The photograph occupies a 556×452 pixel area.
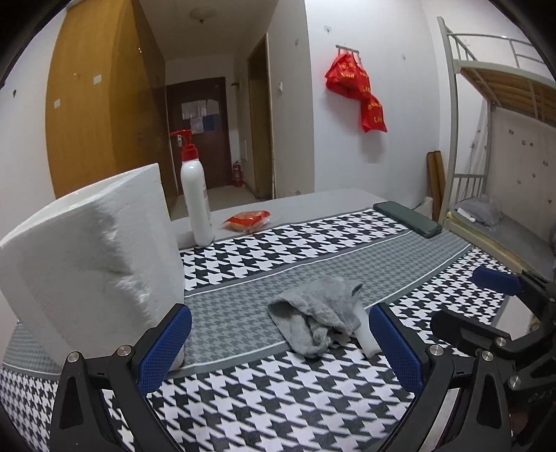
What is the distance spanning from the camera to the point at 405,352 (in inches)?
2.67

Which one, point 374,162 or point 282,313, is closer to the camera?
point 282,313

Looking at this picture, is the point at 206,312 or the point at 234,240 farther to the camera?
the point at 234,240

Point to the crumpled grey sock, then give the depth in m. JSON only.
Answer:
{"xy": [312, 313], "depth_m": 0.187}

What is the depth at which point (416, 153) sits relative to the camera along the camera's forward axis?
62.69 inches

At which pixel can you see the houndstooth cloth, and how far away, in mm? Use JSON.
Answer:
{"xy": [295, 410], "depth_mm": 127}

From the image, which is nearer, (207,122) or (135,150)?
(135,150)

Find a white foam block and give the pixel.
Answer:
(87,264)

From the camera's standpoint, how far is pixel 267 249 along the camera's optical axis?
1.106 ft

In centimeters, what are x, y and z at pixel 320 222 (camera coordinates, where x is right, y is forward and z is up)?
(8.2, 41.7, 3.9)

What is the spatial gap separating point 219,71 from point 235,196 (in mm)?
2322

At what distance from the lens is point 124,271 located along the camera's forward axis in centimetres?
10.6

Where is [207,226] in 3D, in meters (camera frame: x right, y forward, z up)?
(-0.121, 0.348, 0.026)

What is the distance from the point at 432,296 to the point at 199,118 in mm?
3870

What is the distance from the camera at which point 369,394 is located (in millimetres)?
129

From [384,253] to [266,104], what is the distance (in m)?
2.65

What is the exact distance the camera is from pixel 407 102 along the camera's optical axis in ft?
4.30

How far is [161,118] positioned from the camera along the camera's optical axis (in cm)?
232.8

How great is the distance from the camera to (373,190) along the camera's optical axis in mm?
1591

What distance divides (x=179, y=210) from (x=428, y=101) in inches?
131.06
